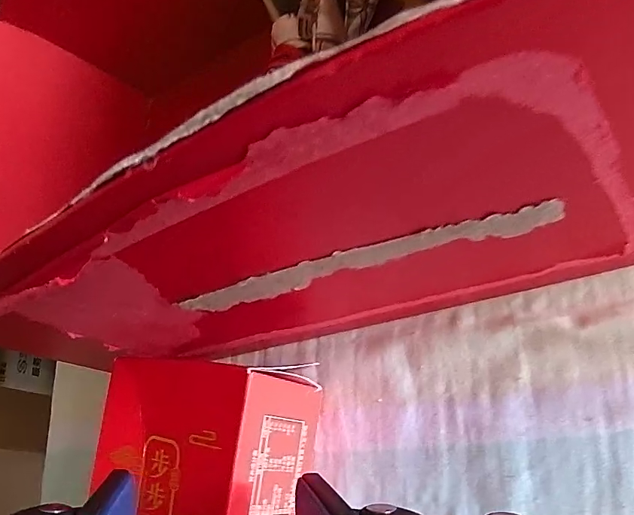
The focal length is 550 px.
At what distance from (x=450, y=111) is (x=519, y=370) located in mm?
109

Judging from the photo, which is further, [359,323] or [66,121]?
[66,121]

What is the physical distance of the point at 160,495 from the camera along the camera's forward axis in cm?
18.7

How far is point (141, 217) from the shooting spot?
120 mm

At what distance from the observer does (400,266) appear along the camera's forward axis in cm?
15.6

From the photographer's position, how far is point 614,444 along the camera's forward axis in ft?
0.49

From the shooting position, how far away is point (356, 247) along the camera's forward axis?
14.3cm

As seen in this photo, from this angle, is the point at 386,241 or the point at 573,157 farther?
the point at 386,241

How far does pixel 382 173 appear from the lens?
112 mm

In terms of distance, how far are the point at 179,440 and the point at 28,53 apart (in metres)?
0.23

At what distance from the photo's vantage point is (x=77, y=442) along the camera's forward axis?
292 mm

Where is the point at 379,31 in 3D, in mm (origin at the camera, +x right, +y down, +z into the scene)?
(10, -34, 80)

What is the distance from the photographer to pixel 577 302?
171 millimetres

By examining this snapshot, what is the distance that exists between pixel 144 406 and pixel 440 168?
0.500 feet

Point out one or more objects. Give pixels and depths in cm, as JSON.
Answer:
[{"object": "gift box", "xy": [208, 459], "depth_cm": 17.9}]

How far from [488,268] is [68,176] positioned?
8.60 inches

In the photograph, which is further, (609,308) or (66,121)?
(66,121)

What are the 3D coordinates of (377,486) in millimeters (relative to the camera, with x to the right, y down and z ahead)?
(23, 80, 187)
